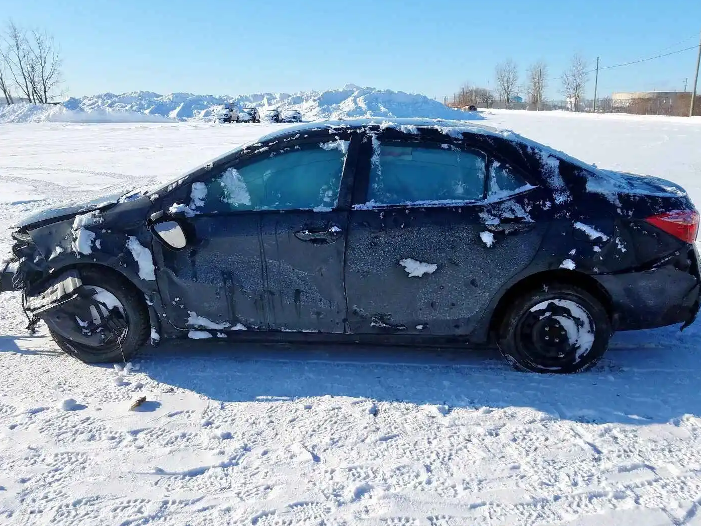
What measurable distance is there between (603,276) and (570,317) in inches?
12.8

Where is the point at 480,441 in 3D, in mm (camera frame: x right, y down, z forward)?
(696, 955, 2872)

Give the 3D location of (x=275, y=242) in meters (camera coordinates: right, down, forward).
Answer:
(-0.48, -0.13, 3.46)

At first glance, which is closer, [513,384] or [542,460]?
[542,460]

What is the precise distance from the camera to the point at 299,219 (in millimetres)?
3449

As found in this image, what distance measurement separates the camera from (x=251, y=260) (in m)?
3.50

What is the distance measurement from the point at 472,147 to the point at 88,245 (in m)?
2.62

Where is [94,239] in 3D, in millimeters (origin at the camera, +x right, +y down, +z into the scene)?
(-1708, -159, 3621)

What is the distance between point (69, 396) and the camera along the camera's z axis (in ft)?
11.1

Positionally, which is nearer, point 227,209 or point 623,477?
point 623,477

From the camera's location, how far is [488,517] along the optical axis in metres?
2.34

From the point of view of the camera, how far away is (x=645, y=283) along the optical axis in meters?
3.37

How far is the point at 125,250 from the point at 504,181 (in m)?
2.51

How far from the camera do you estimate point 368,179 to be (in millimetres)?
3472

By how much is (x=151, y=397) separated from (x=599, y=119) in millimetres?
39743

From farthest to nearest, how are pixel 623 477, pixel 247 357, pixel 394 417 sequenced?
1. pixel 247 357
2. pixel 394 417
3. pixel 623 477

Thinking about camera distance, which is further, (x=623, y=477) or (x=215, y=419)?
(x=215, y=419)

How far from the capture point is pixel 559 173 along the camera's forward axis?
3.46m

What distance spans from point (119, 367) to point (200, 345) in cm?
60

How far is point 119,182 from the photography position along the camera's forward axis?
11.7 m

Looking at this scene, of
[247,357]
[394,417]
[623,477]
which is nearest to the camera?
[623,477]

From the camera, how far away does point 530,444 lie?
2838 millimetres

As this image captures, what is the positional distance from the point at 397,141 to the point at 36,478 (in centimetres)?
275
